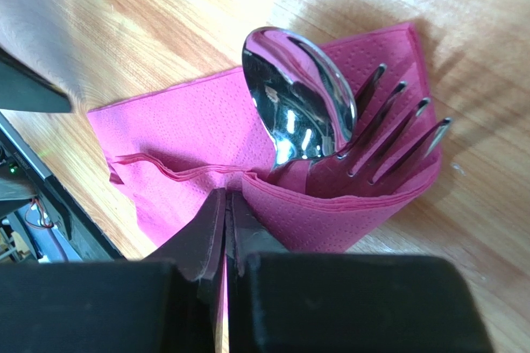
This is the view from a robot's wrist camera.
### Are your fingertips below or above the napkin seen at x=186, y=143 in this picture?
below

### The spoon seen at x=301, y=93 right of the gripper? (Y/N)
Y

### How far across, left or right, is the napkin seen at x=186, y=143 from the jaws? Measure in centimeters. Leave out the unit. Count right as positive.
-1.7

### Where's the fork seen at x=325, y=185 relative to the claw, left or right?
right

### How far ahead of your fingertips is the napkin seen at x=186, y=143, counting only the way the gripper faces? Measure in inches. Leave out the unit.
0.8

